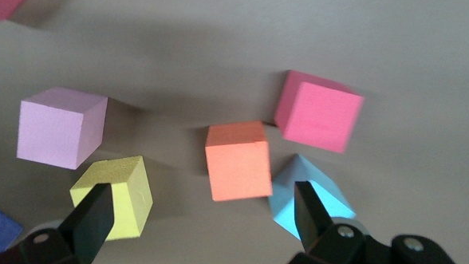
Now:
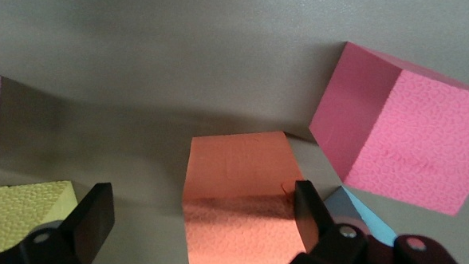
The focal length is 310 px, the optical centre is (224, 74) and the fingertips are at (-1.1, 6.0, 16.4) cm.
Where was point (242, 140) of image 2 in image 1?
[237, 126]
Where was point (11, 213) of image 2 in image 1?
[109, 177]
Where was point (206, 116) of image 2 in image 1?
[217, 113]
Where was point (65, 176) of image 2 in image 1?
[138, 153]
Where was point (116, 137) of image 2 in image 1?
[167, 128]
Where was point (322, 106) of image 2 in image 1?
[279, 104]
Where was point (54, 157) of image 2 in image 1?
[133, 141]
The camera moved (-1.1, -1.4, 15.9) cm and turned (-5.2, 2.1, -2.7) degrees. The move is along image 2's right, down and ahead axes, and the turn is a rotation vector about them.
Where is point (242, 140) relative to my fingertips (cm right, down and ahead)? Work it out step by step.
In image 1: (237, 126)
Lens distortion: small
With the camera's turn undone = (237, 126) rotated by (5.2, -2.1, 2.7) degrees = (224, 98)
Parallax in y = 98 - 140 = -42 px
Pixels from centre = 98 - 74 = 24 px
Depth = (focal length * move down - pixels from centre * move ahead) / parallax = (310 * (-1.4) - 24 * 15.9) / (-42) = (-434 - 381.6) / (-42) = -815.6 / (-42) = 19.4 cm
Right of the camera = (x - centre x) * depth / focal length = (242 - 224) * 19.4 / 310 = 1.1 cm
Down from the camera = (y - centre y) * depth / focal length = (140 - 74) * 19.4 / 310 = 4.1 cm
From the fingertips = (right, down, depth) - fingertips = (1.1, 4.1, 19.4) - (-1.1, 6.0, 16.4) = (2.2, -1.9, 3.0) cm
Would the fingertips close on that exact spot? no
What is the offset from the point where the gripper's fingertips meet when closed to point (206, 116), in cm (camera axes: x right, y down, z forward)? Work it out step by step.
In image 1: (217, 113)
Lens distortion: small
With the camera's turn undone = (217, 113) rotated by (5.2, -2.1, 2.7) degrees = (205, 84)
Parallax in y = 84 - 116 = -32 px
Pixels from centre = 84 - 74 = 10 px
Depth = (focal length * move down - pixels from centre * move ahead) / parallax = (310 * (-1.4) - 10 * 15.9) / (-32) = (-434 - 159) / (-32) = -593 / (-32) = 18.5 cm
Right of the camera = (x - centre x) * depth / focal length = (206 - 224) * 18.5 / 310 = -1.1 cm
Down from the camera = (y - centre y) * depth / focal length = (116 - 74) * 18.5 / 310 = 2.5 cm
From the fingertips = (right, down, depth) - fingertips = (-1.1, 2.5, 18.5) - (-1.1, 6.0, 16.4) = (0.0, -3.5, 2.1) cm
Would the fingertips close on that exact spot? no
